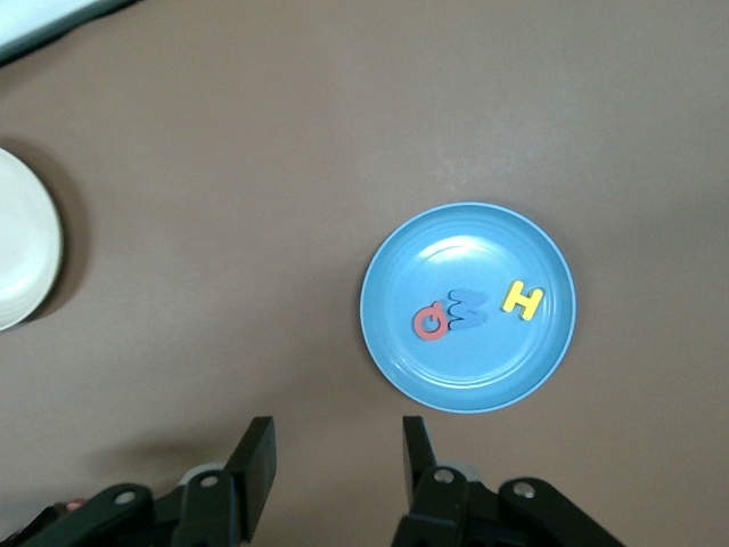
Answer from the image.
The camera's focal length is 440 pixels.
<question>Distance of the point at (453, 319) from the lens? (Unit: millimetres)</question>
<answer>Around 428 mm</answer>
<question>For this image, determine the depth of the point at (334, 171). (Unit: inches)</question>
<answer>Around 17.0 in</answer>
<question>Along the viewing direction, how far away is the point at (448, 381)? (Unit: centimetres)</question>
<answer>Around 42.9 cm</answer>
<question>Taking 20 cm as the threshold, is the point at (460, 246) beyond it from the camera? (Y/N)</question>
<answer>Y</answer>
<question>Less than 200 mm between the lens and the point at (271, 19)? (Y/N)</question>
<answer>N</answer>
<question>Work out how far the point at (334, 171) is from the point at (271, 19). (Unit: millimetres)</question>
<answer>Around 157 mm</answer>
